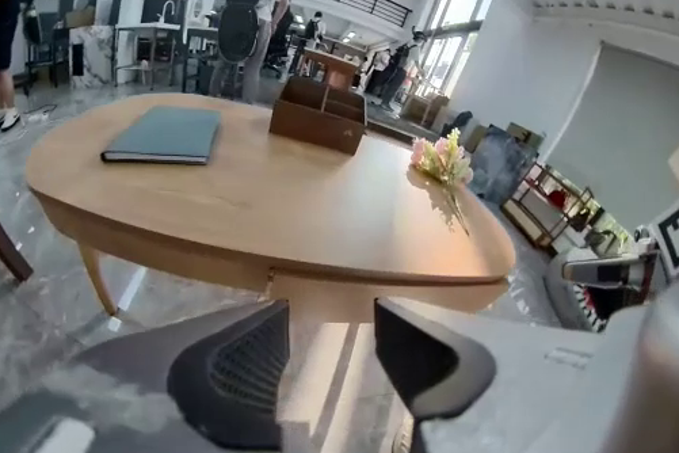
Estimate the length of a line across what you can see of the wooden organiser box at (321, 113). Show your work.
Physical size: about 18.5 cm
Opposite edges: (275, 101), (365, 126)
Apparent size = sqrt((365 - 275)^2 + (126 - 101)^2) = 93 px
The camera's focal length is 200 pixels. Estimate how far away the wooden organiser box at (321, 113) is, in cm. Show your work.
Depth = focal length * physical size / apparent size = 200 * 18.5 / 93 = 39.8 cm
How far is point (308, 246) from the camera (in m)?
0.19
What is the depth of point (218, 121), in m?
0.35
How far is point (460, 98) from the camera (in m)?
3.08
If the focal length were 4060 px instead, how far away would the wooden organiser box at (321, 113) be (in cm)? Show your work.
Depth = focal length * physical size / apparent size = 4060 * 18.5 / 93 = 807.6 cm
